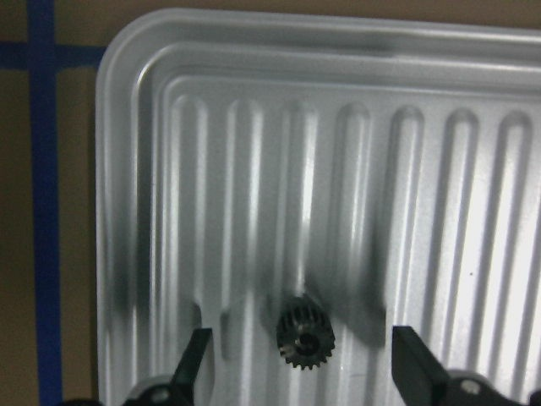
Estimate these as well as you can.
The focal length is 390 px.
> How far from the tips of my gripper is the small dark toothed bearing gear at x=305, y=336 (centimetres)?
1.4 centimetres
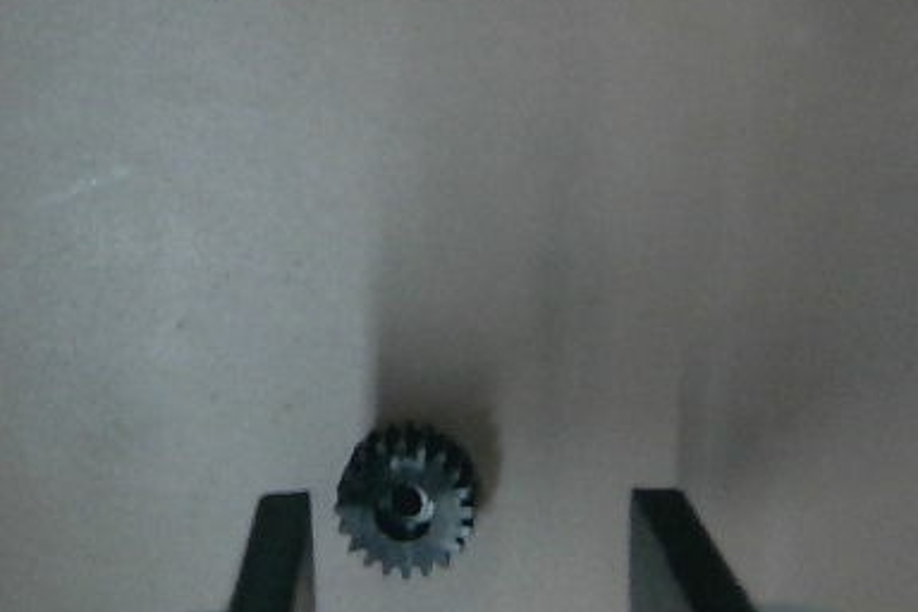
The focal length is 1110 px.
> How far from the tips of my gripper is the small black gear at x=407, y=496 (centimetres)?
1.5 centimetres
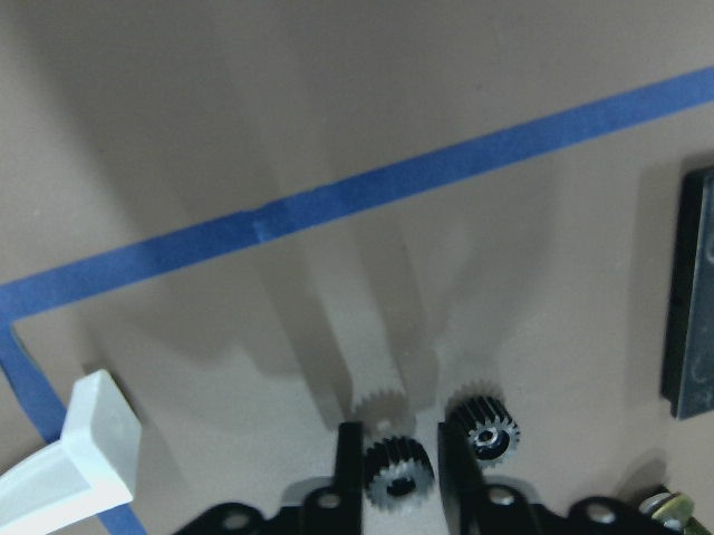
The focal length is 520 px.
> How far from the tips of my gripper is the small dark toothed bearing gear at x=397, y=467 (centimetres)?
1.0 centimetres
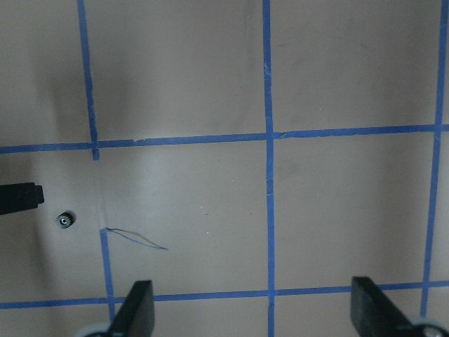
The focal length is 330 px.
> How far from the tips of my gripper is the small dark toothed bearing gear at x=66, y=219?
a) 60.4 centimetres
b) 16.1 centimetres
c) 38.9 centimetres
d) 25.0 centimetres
c) 38.9 centimetres
